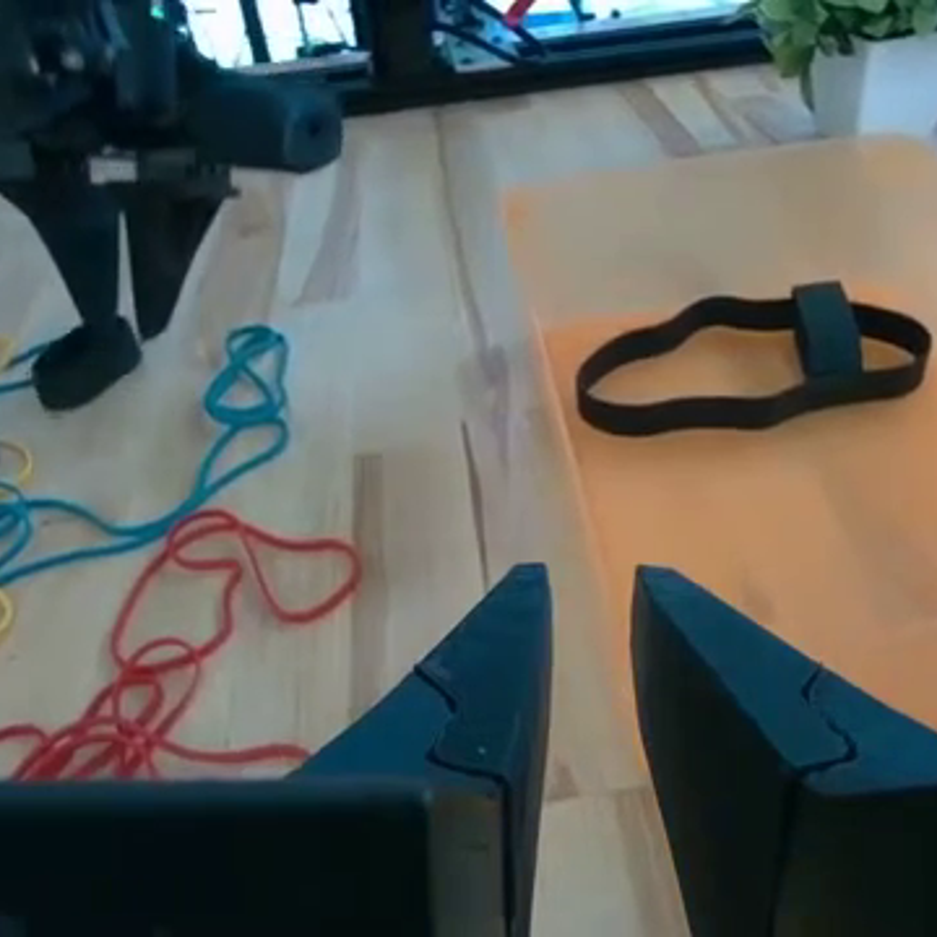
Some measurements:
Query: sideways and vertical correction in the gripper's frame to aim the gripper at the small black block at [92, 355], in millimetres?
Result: 206 millimetres left, 33 millimetres down
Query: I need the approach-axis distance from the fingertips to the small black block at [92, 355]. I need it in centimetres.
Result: Approx. 27.7 centimetres
